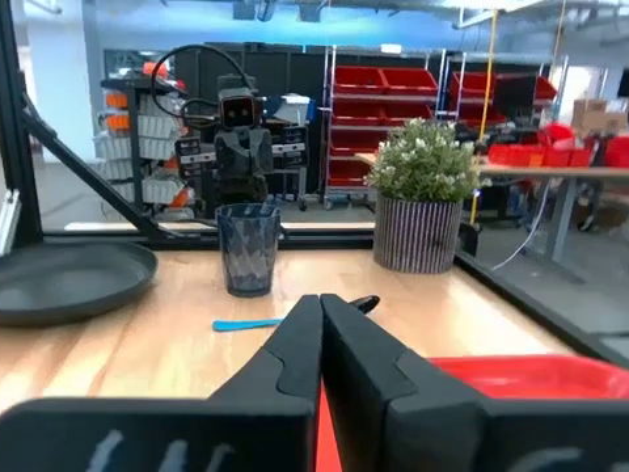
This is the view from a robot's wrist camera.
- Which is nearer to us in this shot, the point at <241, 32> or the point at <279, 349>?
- the point at <279, 349>
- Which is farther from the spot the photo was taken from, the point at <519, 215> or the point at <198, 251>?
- the point at <519, 215>
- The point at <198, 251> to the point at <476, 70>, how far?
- 451.7 cm
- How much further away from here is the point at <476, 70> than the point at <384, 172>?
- 382.9 cm
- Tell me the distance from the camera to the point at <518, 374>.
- 41.8 cm
